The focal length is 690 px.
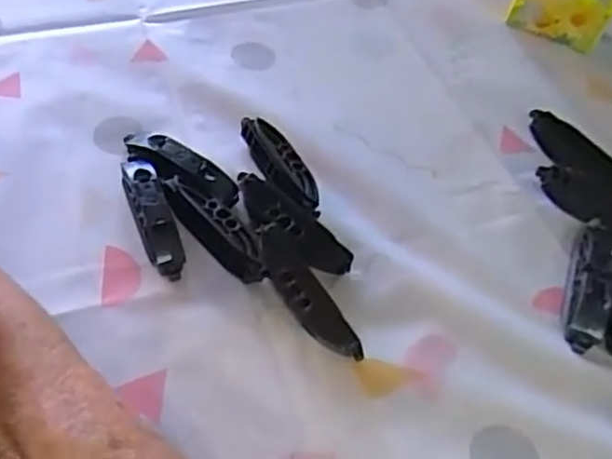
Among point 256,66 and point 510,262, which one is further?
point 256,66

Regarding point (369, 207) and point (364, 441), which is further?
point (369, 207)

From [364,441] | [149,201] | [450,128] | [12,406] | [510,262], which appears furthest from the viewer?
[450,128]

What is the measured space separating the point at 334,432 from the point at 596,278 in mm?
168

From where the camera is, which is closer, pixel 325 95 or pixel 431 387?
pixel 431 387

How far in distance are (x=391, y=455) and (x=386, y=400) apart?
26 mm

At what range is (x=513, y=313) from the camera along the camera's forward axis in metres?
0.398

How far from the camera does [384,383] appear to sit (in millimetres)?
357

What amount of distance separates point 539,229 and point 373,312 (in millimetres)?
123

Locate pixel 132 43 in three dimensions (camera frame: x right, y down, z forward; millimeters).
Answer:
(-123, -132, 463)

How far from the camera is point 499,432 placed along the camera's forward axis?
35.4 centimetres

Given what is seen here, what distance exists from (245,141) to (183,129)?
0.040m

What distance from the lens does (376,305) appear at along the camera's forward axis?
1.248ft

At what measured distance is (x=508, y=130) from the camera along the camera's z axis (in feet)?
1.566

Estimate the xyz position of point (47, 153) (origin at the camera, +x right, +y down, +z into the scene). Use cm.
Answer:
(-15.8, -4.6, 39.6)

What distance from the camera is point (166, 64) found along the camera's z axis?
45.9cm

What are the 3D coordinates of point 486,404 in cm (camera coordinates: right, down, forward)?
(8.3, 8.2, 36.1)

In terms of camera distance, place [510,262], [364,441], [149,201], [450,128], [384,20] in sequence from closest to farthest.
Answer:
[364,441] → [149,201] → [510,262] → [450,128] → [384,20]

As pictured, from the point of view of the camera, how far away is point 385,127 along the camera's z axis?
45.3 cm

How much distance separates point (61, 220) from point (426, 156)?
228mm

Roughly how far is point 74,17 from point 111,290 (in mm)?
231

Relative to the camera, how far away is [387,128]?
1.482ft

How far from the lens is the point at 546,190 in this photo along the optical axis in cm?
43.4
